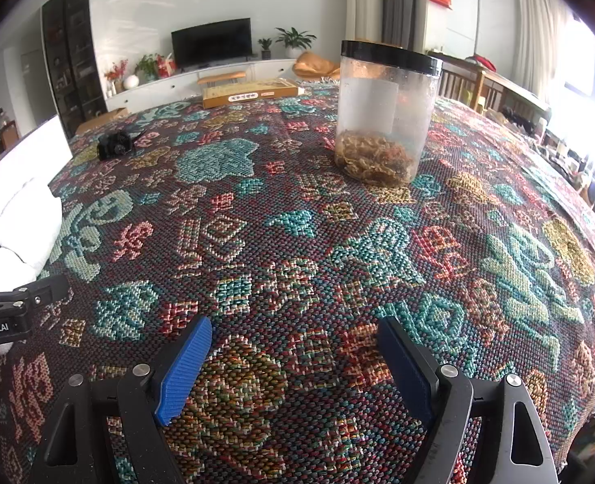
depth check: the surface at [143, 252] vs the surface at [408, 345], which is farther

the surface at [143, 252]

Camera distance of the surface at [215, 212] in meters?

0.178 meters

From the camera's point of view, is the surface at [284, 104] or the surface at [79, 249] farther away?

the surface at [284, 104]

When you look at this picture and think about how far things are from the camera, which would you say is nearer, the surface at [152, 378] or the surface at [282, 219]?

the surface at [152, 378]

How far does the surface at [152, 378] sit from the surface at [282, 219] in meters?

0.130 meters

